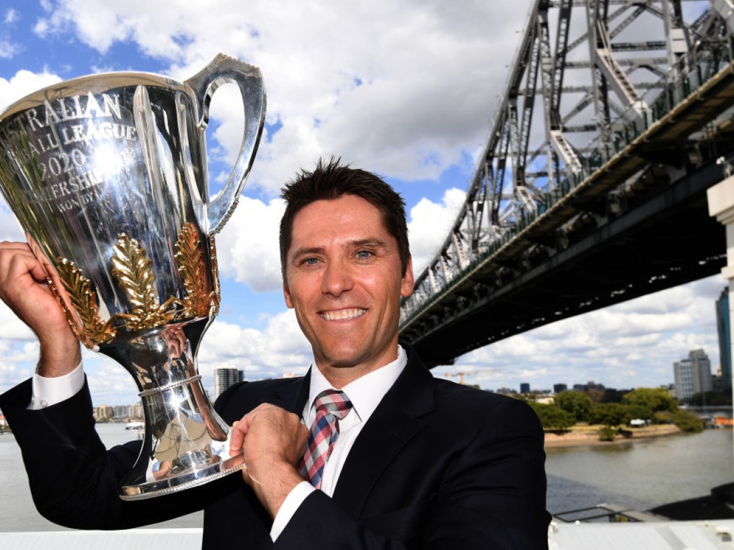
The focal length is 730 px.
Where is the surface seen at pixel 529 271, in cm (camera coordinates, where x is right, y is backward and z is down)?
(546, -2479, -13)

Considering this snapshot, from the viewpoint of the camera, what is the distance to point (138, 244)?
47.4 inches

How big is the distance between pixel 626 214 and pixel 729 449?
38.1 meters

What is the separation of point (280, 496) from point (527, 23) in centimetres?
3903

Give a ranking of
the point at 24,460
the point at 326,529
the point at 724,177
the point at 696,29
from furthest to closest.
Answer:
the point at 696,29, the point at 724,177, the point at 24,460, the point at 326,529

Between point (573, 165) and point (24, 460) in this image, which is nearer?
point (24, 460)

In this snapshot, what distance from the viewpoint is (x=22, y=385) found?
1377mm

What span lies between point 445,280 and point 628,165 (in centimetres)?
3105

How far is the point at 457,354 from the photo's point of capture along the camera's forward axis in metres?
43.7

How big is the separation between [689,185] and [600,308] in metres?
13.1

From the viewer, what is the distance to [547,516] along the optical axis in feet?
3.99

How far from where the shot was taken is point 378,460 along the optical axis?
1327 millimetres

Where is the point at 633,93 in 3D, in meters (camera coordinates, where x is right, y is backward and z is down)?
(8.50, -23.56, -5.78)

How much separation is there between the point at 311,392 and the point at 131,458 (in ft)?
1.34

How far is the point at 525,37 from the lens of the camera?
3786cm

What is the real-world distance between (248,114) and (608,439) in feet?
211

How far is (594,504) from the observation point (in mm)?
29615

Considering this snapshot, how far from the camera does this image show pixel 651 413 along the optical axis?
71.8m

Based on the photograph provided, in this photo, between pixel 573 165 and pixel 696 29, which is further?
pixel 573 165

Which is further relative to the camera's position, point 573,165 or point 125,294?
point 573,165

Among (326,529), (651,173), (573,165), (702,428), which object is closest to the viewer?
(326,529)

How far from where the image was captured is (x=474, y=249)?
1761 inches

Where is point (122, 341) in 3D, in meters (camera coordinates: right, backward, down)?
(-0.42, -1.24, 0.11)
